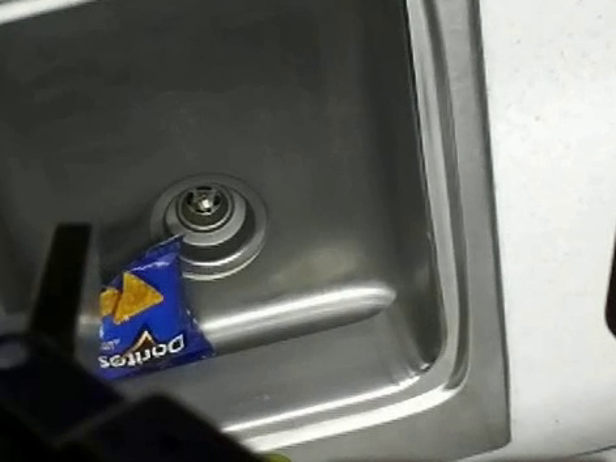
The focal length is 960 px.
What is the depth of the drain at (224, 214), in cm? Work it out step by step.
Physical size: about 8.1 cm
Edge pixels: (182, 243), (255, 194)
Apparent size = sqrt((255 - 182)^2 + (243 - 194)^2) = 88 px
Distance = focal length * physical size / apparent size = 960 * 8.1 / 88 = 88.4 cm
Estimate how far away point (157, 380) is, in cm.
88.5
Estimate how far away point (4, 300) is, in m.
0.807
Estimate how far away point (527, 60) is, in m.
0.689
